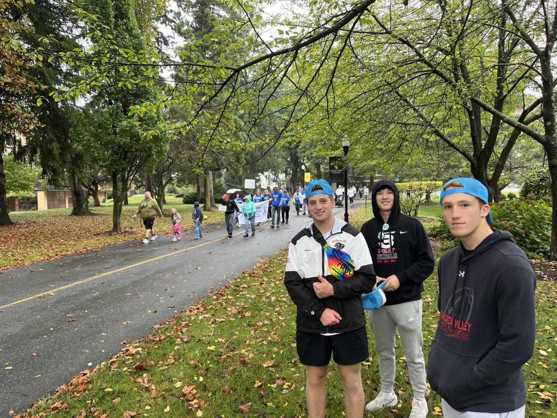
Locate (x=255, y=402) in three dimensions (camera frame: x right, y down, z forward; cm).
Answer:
(-25, 208, 327)

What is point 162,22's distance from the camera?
25297 millimetres

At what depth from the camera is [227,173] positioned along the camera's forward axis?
1528 inches

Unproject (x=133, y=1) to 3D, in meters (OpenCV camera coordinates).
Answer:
(-7.01, -10.01, 14.72)

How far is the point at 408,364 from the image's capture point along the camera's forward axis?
2.86m

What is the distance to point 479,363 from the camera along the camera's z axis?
152cm

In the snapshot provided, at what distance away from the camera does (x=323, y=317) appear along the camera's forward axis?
7.56ft

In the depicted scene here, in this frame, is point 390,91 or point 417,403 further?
point 390,91

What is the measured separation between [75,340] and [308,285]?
425cm

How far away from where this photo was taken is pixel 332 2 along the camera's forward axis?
13.7 feet

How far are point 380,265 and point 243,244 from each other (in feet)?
32.5

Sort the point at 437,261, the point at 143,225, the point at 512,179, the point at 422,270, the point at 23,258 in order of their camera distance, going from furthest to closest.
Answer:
the point at 512,179
the point at 143,225
the point at 23,258
the point at 437,261
the point at 422,270

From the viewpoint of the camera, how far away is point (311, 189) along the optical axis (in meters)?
2.64

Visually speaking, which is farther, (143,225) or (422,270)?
(143,225)

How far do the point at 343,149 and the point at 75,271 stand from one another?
32.5 feet

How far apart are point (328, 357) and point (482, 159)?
31.9ft

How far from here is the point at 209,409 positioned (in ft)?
10.4

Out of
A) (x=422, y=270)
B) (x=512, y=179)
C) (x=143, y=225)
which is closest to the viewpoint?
(x=422, y=270)

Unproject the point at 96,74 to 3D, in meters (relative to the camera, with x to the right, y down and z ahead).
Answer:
(-2.45, -1.81, 4.11)

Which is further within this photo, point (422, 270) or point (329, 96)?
point (329, 96)

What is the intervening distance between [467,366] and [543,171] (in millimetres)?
16209

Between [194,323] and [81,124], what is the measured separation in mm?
14365

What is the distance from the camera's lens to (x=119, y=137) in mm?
13992
